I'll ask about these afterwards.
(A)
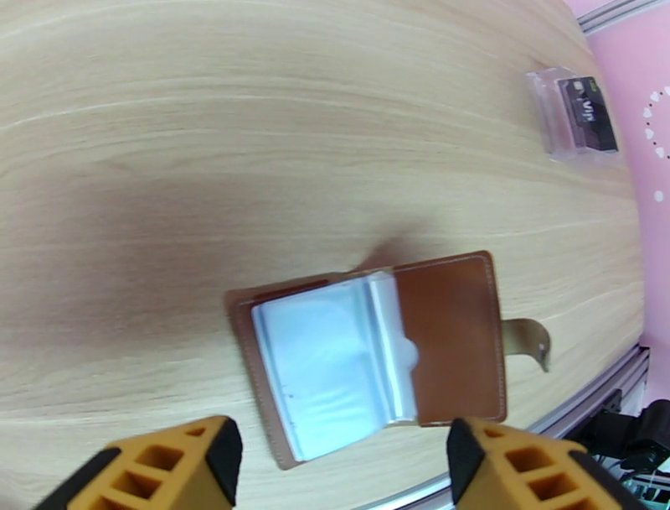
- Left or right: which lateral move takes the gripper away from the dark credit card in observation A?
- left
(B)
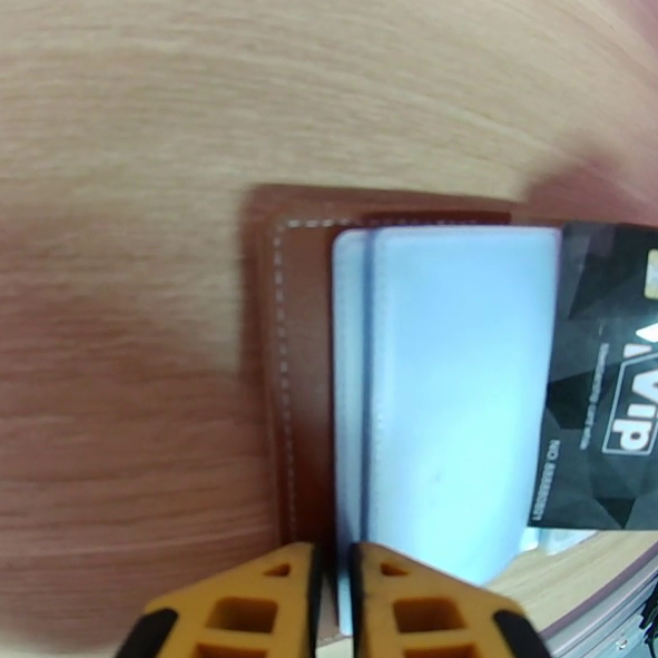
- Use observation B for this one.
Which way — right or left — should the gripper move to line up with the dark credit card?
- right
